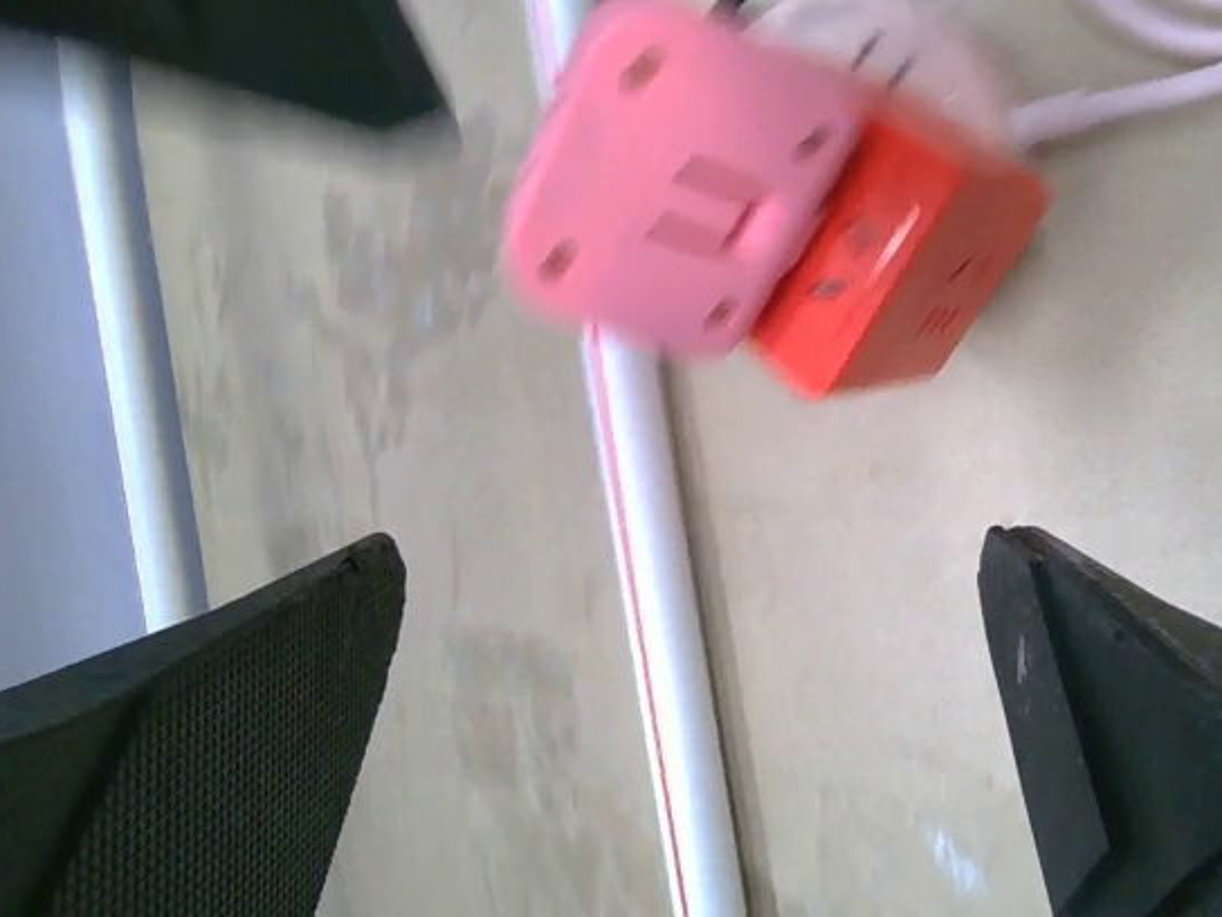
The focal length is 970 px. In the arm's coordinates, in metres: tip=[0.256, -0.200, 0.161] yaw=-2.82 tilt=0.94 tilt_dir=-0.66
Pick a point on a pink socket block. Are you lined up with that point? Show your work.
Pink socket block: pixel (699, 131)
Spot straight below the gripper: (1056, 430)
Offset right in the image ≈ -0.024 m
Offset up in the image ≈ 0.068 m
Image right, in the arm's axes = (cos(yaw), sin(yaw)) = (cos(-2.82), sin(-2.82)) = (-0.949, -0.316)
Image up, in the arm's axes = (-sin(yaw), cos(yaw)) = (0.316, -0.949)
Move = offset right × image right + offset up × image up = -0.024 × (-0.949, -0.316) + 0.068 × (0.316, -0.949) = (0.044, -0.057) m
New position = tip + move = (0.256, -0.200) + (0.044, -0.057) = (0.300, -0.257) m
Length of the move = √(0.044² + (-0.057)²) = 0.072 m
Lined up (within 0.02 m)? 0.072 ≥ 0.02, so no
